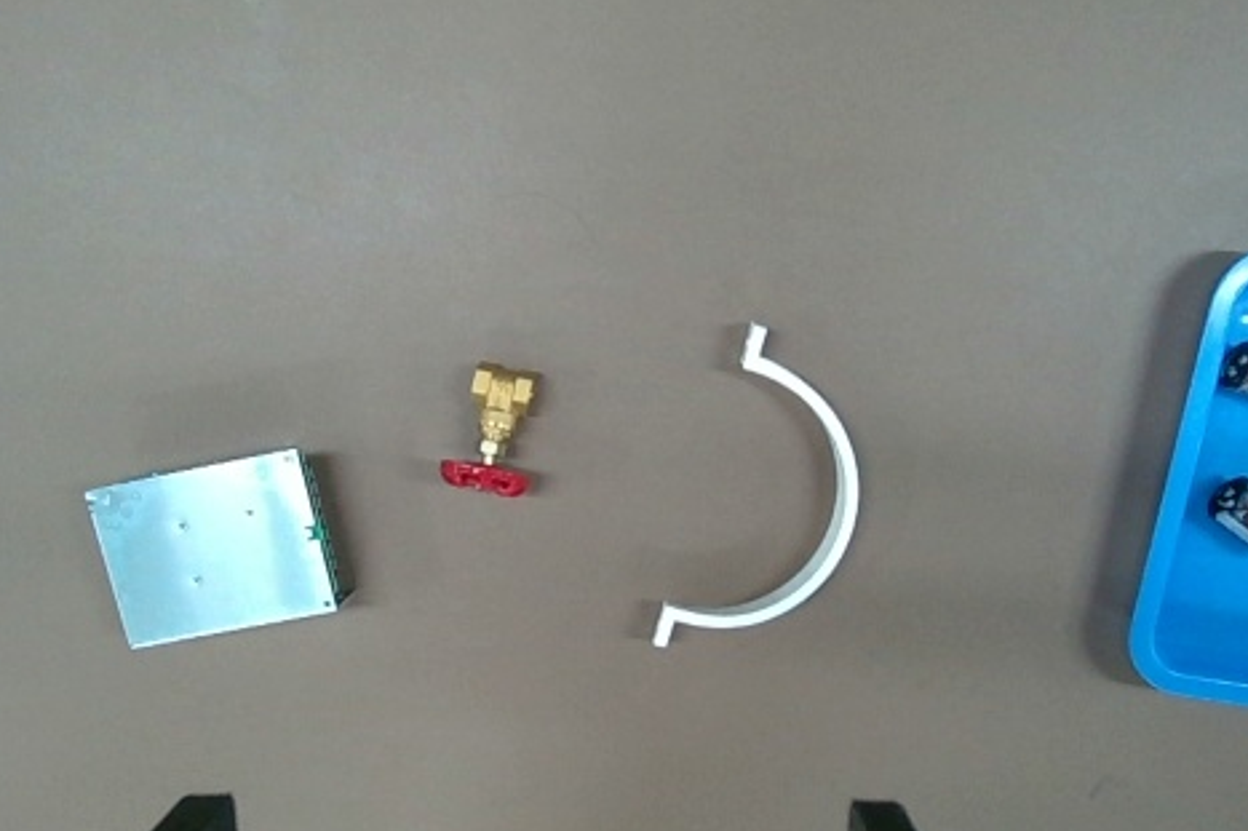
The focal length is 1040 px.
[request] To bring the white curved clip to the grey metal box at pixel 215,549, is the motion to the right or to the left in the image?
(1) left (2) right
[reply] (1) left
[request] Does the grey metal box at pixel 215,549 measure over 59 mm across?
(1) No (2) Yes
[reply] (2) Yes
